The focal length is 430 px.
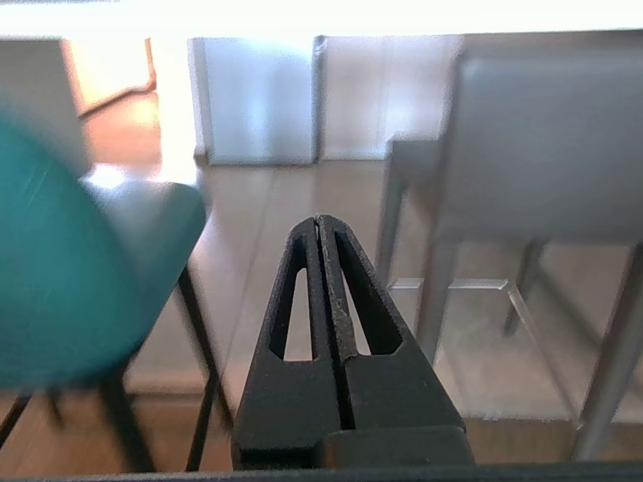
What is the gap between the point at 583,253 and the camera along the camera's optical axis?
124.0cm

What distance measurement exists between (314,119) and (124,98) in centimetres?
242.9

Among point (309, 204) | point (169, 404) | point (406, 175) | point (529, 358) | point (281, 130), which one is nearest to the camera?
point (406, 175)

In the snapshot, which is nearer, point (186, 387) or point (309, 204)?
point (186, 387)

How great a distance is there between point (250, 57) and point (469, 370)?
6.103 ft

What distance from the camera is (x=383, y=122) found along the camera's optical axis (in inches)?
98.90

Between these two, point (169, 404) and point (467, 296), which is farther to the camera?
point (467, 296)

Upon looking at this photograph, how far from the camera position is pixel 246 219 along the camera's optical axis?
1.897m

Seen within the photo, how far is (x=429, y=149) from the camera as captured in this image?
2.986 feet

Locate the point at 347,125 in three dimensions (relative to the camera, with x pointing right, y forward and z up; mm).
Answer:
(147, 2519, 674)

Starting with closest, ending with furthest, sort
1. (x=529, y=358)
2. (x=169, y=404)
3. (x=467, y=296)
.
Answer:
(x=169, y=404)
(x=529, y=358)
(x=467, y=296)

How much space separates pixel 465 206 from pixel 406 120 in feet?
6.537

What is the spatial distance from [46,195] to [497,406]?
108.6 centimetres

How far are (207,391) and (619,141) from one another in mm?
784

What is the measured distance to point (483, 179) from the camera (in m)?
0.622

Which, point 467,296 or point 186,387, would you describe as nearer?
point 186,387

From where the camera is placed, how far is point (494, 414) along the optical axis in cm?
104.1

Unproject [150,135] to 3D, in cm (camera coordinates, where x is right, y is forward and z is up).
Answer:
(-120.8, 292.7, 74.6)

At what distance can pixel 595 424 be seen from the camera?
84.9 cm

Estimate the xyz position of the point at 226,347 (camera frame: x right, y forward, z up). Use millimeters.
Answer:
(-272, 1199, -302)

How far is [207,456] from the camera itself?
907 mm

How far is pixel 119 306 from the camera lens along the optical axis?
0.377 m

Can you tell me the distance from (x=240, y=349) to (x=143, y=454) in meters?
0.701
